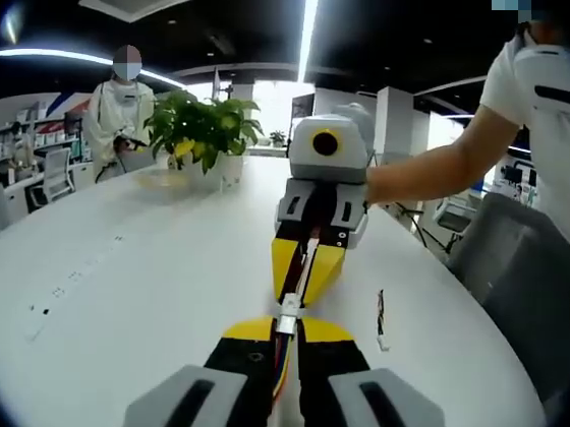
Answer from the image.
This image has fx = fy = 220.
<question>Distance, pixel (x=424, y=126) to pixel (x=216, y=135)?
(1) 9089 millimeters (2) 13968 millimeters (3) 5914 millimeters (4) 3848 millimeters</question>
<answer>3</answer>
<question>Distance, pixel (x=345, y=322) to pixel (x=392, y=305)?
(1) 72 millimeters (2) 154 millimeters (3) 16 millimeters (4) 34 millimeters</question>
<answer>1</answer>
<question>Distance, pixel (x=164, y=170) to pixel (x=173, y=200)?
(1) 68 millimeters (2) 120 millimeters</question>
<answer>2</answer>
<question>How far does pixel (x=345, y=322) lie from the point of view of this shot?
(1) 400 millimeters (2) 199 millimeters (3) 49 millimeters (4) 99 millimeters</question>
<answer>2</answer>
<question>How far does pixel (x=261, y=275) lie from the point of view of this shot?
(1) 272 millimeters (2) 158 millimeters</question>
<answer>1</answer>
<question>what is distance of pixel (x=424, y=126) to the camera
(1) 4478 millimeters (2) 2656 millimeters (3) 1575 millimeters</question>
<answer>1</answer>
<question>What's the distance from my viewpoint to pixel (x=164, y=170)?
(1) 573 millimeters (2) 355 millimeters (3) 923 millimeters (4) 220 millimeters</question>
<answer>1</answer>
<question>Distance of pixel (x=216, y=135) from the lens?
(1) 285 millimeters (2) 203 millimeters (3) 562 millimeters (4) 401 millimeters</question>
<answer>3</answer>
